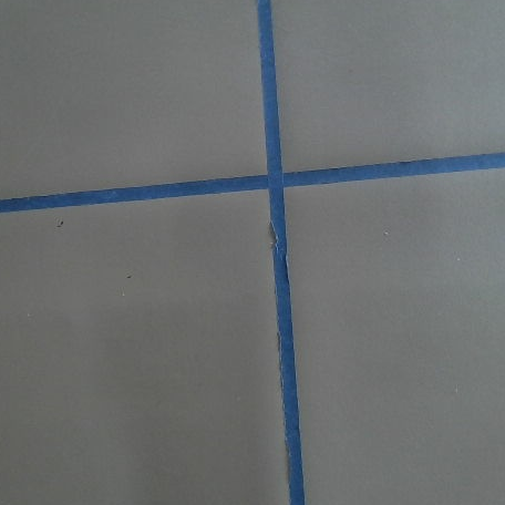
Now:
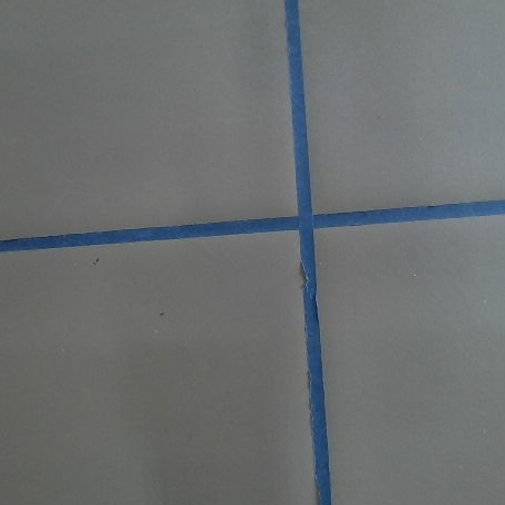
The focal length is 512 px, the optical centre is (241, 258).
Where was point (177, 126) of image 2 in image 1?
[143, 83]
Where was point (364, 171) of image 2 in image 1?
[336, 127]
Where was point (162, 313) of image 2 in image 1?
[129, 277]
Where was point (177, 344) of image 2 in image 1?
[145, 308]
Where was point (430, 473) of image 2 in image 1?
[401, 433]
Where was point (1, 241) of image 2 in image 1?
out of view
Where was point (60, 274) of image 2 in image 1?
[24, 237]
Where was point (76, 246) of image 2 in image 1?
[41, 209]
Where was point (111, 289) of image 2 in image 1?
[77, 252]
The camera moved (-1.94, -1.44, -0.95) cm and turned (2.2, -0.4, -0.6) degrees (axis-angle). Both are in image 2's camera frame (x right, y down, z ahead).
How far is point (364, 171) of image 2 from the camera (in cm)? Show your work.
Match in image 1: (336, 127)
Lens distortion: small
Without the rotation = (336, 127) rotated by (-2.2, 0.4, 0.6) degrees = (340, 149)
Disparity in x = 340 - 364 = -24 px
Pixels from centre = 340 - 241 = 99 px
Depth = (focal length · move right - pixels from centre · move ahead) / disparity = (512 · (-1.94) - 99 · (-0.95)) / (-24) = (-993.28 - (-94.05)) / (-24) = -899.23 / (-24) = 37.5 cm
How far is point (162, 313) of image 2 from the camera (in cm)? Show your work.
Match in image 1: (129, 277)
Lens distortion: small
Without the rotation = (129, 277) rotated by (-2.2, 0.4, 0.6) degrees = (132, 296)
Disparity in x = 132 - 162 = -30 px
Pixels from centre = 132 - 241 = -109 px
Depth = (focal length · move right - pixels from centre · move ahead) / disparity = (512 · (-1.94) - (-109) · (-0.95)) / (-30) = (-993.28 - 103.55) / (-30) = -1096.83 / (-30) = 36.6 cm
